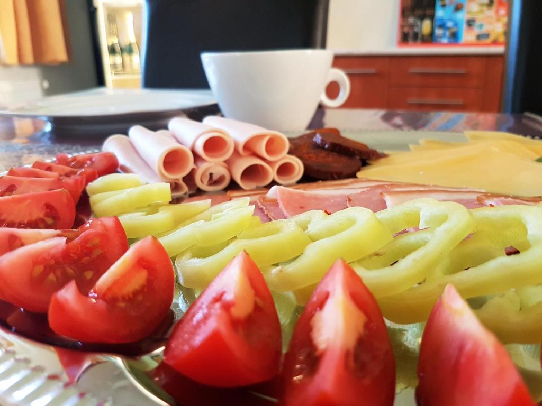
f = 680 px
So how long's the white ceramic cup?
Answer:
About 4.4 in.
For my depth test, please say which of the white ceramic cup and the red tomato wedge at pixel (228, 331) is the farther object.
Answer:
The white ceramic cup is further away.
Teleop here, how wide is the red tomato wedge at pixel (228, 331) so I can set the jaws?
Answer:
I'd say 1.5 in.
Find the real distance, not the image one, between the dark salami slice at pixel (343, 144) and the red tomato wedge at pixel (228, 331).
Answer:
The distance is about 8.8 in.
